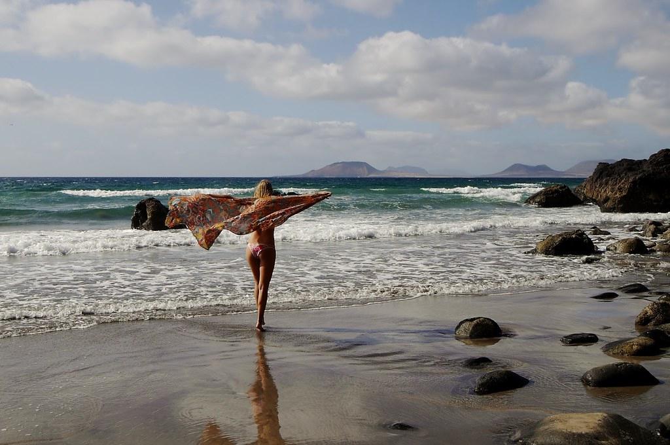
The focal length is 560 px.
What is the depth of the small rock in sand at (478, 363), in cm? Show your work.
Endpoints: (461, 363), (492, 361)
Real size ≈ 30.1 cm
Size in pixels = √((492 − 461)² + (363 − 361)²) = 31 px
Depth = focal length × real size ÷ size in pixels = 560 × 30.1 ÷ 31 = 543.7 cm
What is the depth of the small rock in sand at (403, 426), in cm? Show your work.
Endpoints: (387, 425), (415, 427)
Real size ≈ 20.0 cm
Size in pixels = √((415 − 387)² + (427 − 425)²) = 28 px
Depth = focal length × real size ÷ size in pixels = 560 × 20.0 ÷ 28 = 400.0 cm
